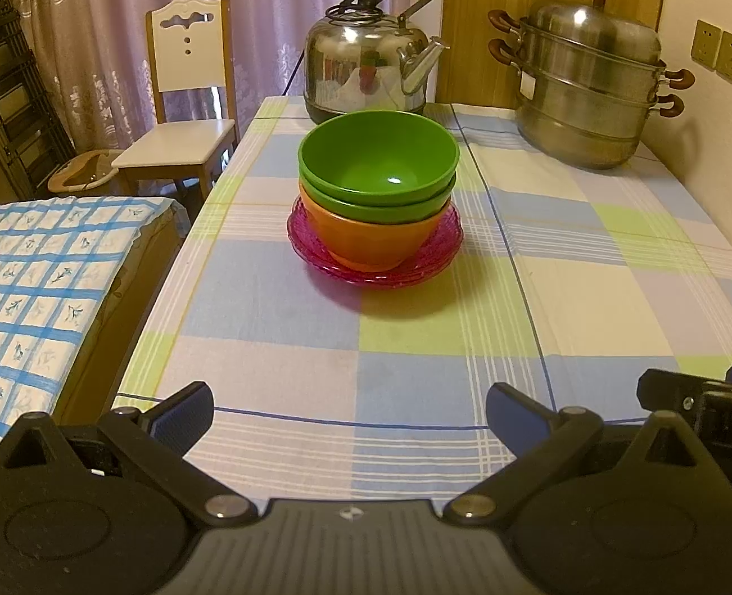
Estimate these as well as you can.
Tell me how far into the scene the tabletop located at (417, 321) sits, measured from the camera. ~15.9 inches
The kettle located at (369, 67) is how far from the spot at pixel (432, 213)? ~15.1 inches
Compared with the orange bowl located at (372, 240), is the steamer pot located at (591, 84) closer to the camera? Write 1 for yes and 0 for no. 0
